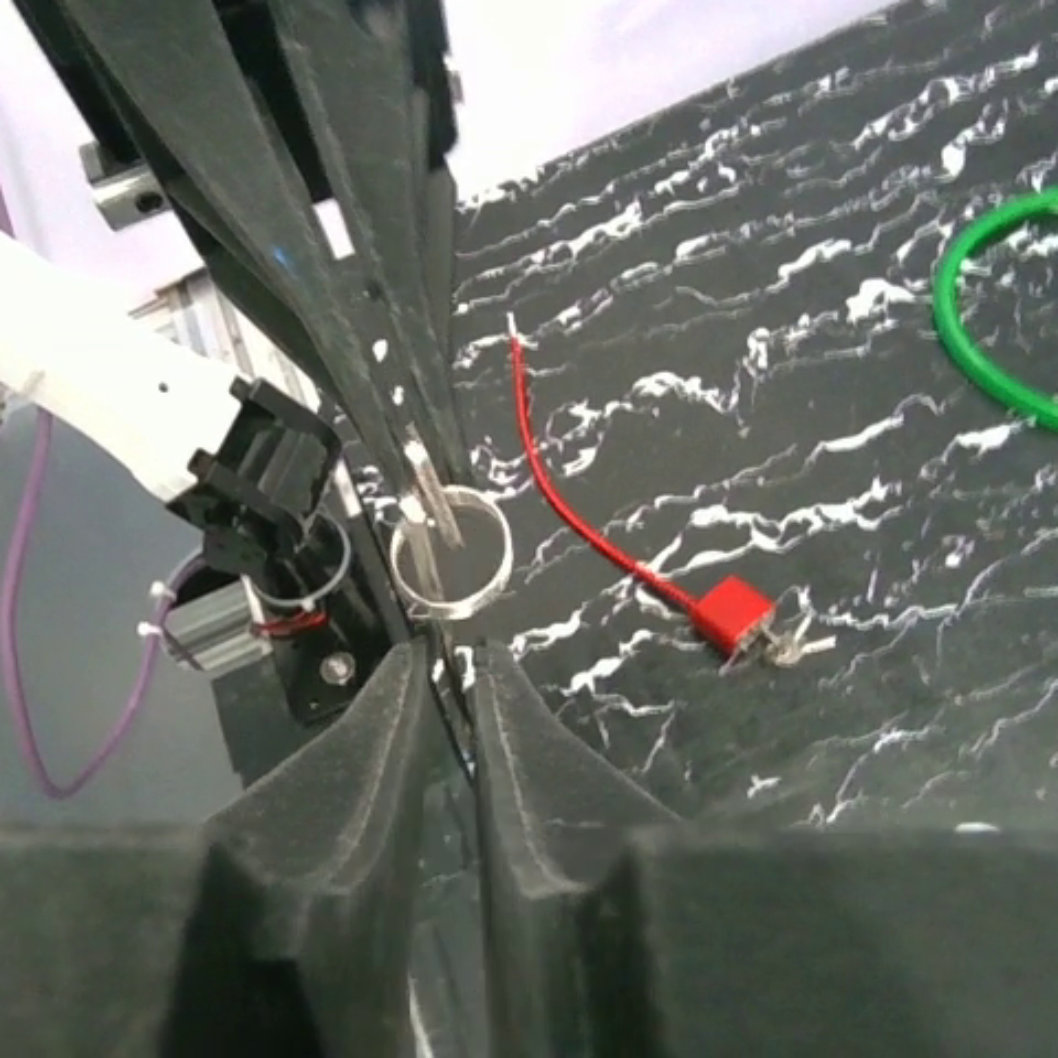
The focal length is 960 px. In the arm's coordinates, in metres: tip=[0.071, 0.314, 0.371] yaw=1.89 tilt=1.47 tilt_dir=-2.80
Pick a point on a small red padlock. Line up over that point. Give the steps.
Small red padlock: at (732, 613)
Going straight down, the gripper lands at: (645, 1001)
Gap right in the image ~ 0.069 m
Gap up in the image ~ 0.179 m
Image right, in the arm's axes = (cos(yaw), sin(yaw)) = (cos(1.89), sin(1.89)) = (-0.314, 0.949)
Image up, in the arm's axes = (-sin(yaw), cos(yaw)) = (-0.949, -0.314)
Move = gap right * image right + gap up * image up = 0.069 * (-0.314, 0.949) + 0.179 * (-0.949, -0.314) = (-0.192, 0.009) m
Target = tip + move = (0.071, 0.314) + (-0.192, 0.009) = (-0.121, 0.323) m
Distance to move = sqrt((-0.192)**2 + 0.009**2) = 0.192 m
Lined up already (within 0.02 m)? 0.192 >= 0.02, so no
